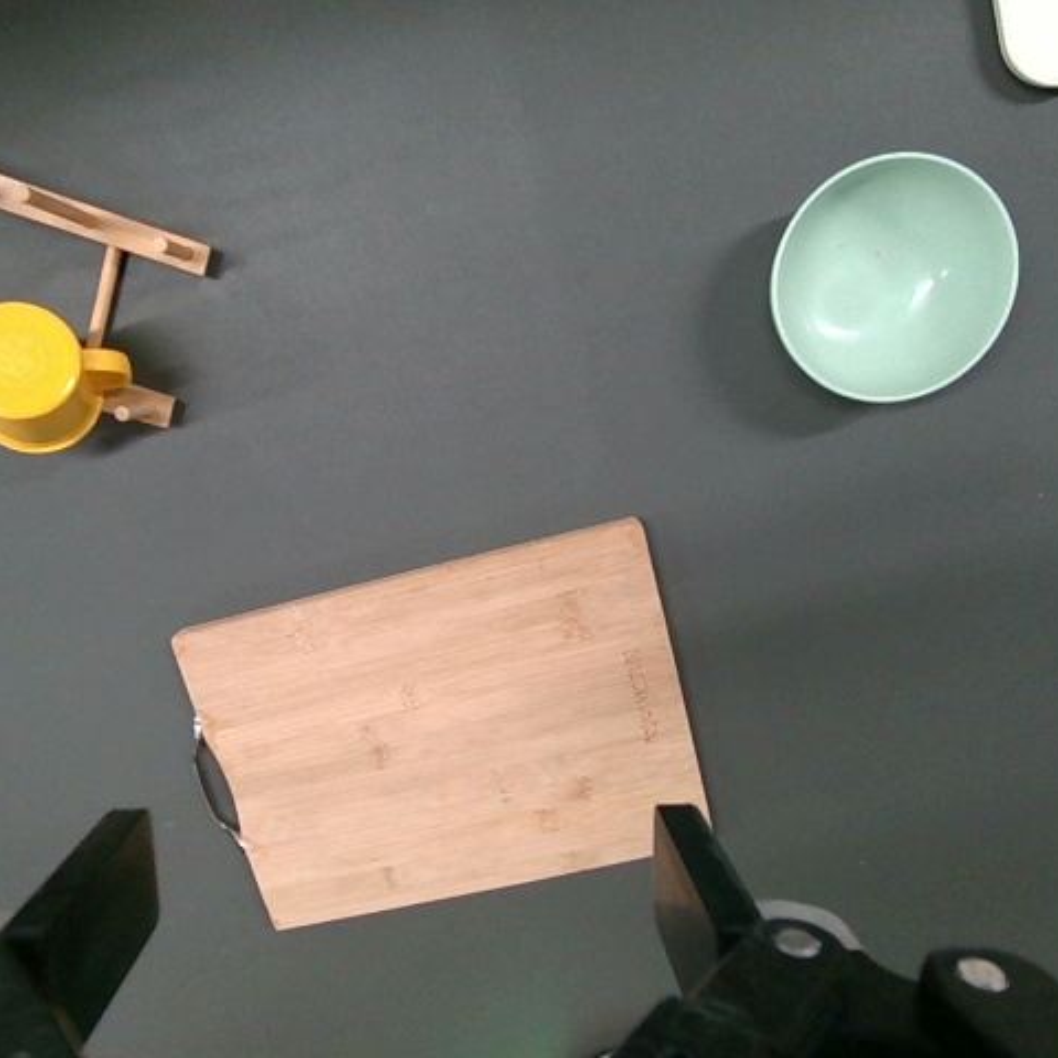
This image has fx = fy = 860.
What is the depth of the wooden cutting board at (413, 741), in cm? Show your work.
Actual span ≈ 32.5 cm
Opposite edges: (230, 786), (677, 678)
Span in the image = sqrt((677 - 230)^2 + (786 - 678)^2) = 460 px
Depth = focal length * actual span / span in the image = 860 * 32.5 / 460 = 60.8 cm
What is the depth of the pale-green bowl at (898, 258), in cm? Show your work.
Actual span ≈ 13.1 cm
Opposite edges: (789, 224), (998, 329)
Span in the image = sqrt((998 - 789)^2 + (329 - 224)^2) = 234 px
Depth = focal length * actual span / span in the image = 860 * 13.1 / 234 = 48.1 cm
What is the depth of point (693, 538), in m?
0.56
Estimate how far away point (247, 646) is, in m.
0.59
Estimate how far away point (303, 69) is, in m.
0.52
